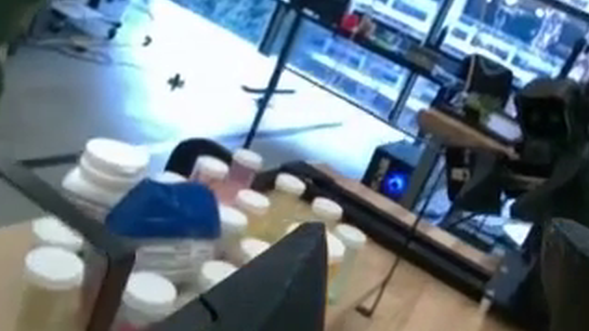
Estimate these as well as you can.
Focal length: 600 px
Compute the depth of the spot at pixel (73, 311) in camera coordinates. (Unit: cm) 31.7 cm
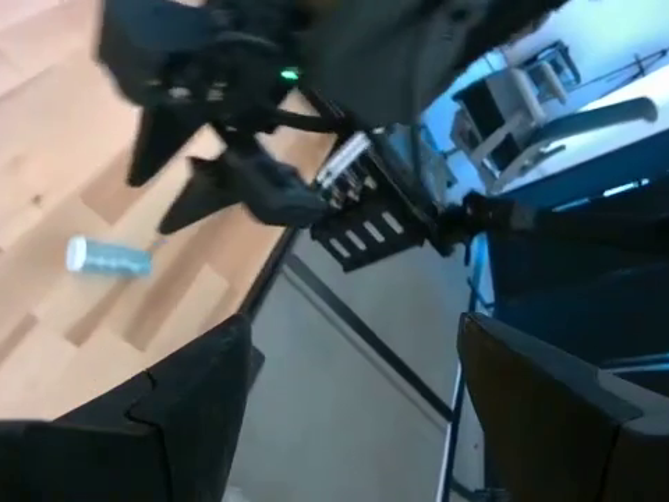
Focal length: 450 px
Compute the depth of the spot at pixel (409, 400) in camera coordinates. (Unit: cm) 187.6 cm
